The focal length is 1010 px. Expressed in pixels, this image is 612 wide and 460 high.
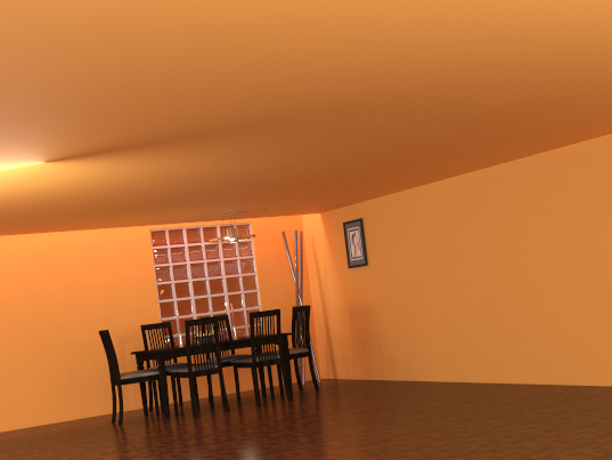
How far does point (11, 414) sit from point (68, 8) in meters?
7.11

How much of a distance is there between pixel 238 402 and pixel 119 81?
5561 millimetres

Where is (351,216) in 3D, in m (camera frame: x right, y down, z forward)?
(0.45, -0.13, 9.89)

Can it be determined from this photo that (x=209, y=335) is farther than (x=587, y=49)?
Yes

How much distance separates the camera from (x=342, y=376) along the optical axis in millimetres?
10292

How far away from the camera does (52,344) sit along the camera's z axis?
953cm

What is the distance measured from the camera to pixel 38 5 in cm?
280

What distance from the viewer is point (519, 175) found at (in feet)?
24.9

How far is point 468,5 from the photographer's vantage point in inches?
126

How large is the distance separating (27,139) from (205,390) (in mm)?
5790

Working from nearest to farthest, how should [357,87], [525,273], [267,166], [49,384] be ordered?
[357,87], [267,166], [525,273], [49,384]

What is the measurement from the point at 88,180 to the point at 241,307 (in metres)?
4.38

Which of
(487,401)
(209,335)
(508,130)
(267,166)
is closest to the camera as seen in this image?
(508,130)

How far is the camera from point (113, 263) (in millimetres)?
9873

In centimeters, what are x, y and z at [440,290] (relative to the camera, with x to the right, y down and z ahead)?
(116, 52, 862)

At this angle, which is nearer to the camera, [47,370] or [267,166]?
[267,166]

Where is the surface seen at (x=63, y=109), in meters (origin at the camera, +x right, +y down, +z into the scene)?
(-0.95, -0.47, 4.13)

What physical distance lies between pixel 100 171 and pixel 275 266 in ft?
15.9

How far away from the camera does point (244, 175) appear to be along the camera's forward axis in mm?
6756

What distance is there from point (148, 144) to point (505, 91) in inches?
70.3

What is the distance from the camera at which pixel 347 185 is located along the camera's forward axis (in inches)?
318

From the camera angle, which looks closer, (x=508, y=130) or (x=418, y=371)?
(x=508, y=130)

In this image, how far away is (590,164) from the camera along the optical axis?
6886 mm
